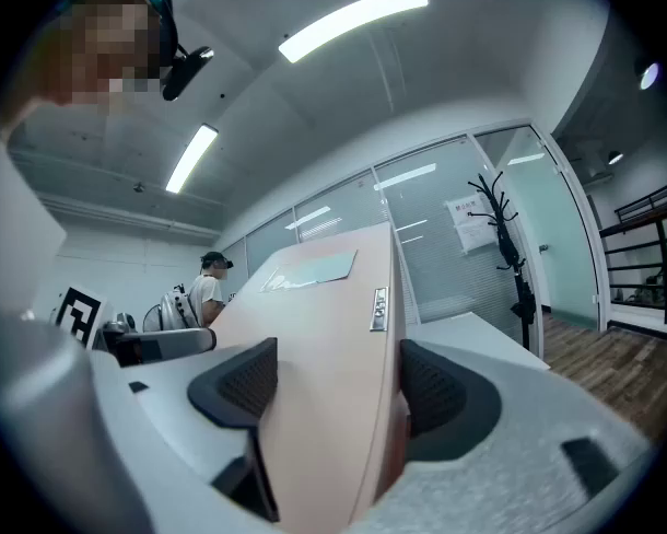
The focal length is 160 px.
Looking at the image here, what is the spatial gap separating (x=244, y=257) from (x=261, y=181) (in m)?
1.274

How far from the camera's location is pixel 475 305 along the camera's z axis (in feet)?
3.480

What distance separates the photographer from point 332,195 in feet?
5.711

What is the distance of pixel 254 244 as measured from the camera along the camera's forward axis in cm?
232.6

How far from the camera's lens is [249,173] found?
254.8 centimetres

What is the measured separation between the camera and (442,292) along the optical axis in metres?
1.199

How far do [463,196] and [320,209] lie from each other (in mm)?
1438

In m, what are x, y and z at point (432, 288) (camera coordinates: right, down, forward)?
(0.821, 0.184, 1.239)

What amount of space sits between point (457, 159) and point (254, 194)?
2.795m

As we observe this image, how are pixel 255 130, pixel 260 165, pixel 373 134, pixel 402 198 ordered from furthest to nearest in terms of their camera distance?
pixel 260 165 > pixel 255 130 > pixel 373 134 > pixel 402 198

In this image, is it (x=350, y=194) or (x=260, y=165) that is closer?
(x=350, y=194)

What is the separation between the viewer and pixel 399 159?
139.1 cm

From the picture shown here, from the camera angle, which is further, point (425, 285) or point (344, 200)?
point (344, 200)

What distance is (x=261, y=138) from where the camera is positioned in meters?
2.013

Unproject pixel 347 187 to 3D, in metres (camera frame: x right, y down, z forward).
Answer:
(0.148, -0.862, 1.664)

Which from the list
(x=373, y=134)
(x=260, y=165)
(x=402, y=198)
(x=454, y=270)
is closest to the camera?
(x=454, y=270)

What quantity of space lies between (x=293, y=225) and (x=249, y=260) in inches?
38.10

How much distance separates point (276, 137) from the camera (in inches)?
81.08

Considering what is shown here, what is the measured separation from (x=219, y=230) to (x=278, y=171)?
1.829m

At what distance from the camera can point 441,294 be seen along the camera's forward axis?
3.946 feet

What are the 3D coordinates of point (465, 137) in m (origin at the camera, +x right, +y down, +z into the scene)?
(1.290, -1.252, 1.059)

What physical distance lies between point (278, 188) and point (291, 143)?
0.771 meters

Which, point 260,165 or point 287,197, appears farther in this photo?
point 260,165
